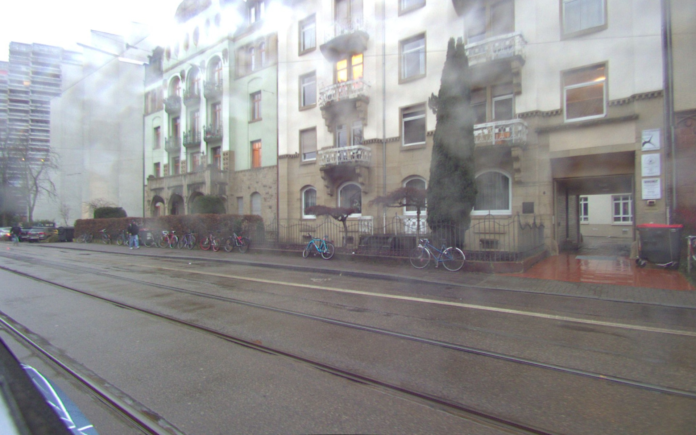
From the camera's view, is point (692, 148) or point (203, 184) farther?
point (203, 184)

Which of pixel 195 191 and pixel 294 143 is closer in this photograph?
pixel 294 143

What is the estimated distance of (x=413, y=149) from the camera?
731 inches

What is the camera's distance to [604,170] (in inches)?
560

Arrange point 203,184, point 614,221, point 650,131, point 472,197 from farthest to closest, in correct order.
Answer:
1. point 614,221
2. point 203,184
3. point 650,131
4. point 472,197

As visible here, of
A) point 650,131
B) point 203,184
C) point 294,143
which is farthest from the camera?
point 203,184

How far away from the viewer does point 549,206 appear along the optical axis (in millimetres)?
14570

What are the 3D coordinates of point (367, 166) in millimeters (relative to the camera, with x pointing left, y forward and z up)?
(-1354, 19606, 2615)

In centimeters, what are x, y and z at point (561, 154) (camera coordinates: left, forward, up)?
(-869, 1435, 239)

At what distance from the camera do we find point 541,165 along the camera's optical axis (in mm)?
14784

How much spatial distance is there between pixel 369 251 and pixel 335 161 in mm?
8290

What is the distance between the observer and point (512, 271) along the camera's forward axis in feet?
33.9

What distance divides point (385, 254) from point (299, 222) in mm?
11029

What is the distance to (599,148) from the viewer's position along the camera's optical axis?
44.7ft

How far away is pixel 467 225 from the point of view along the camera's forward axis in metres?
11.7

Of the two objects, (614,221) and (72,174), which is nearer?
(614,221)

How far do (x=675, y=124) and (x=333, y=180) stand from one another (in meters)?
14.9

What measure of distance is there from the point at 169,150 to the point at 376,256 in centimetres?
2614

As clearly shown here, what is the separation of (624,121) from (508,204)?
4.98m

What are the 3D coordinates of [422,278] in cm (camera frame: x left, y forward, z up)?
(-216, 986, -166)

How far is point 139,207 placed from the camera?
137 feet

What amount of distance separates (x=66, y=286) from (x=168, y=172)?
26397 mm

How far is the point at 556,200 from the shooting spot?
15.3 m
